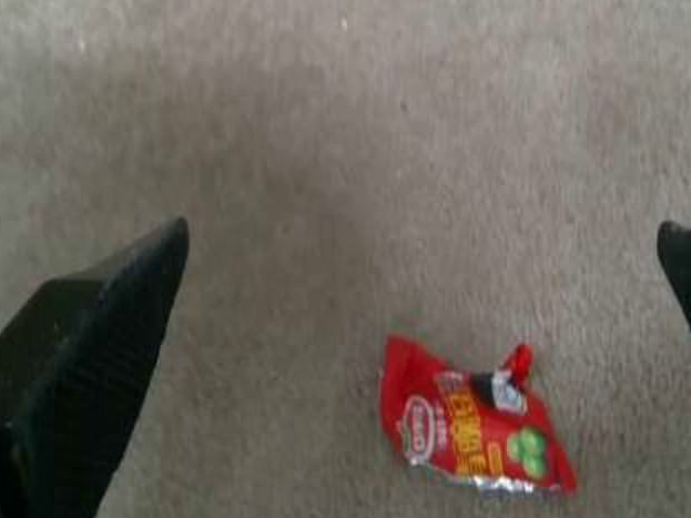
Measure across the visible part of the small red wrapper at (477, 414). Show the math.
True size: about 6.9 cm
Opposite edges: (379, 407), (552, 421)
Apparent size = sqrt((552 - 379)^2 + (421 - 407)^2) = 174 px
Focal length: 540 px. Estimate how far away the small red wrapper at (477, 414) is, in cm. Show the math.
Distance = focal length * true size / apparent size = 540 * 6.9 / 174 = 21.4 cm
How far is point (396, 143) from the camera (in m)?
0.277
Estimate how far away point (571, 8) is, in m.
0.285
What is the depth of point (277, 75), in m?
0.301
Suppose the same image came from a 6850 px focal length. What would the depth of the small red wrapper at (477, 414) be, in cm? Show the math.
Distance = focal length * true size / apparent size = 6850 * 6.9 / 174 = 271.6 cm
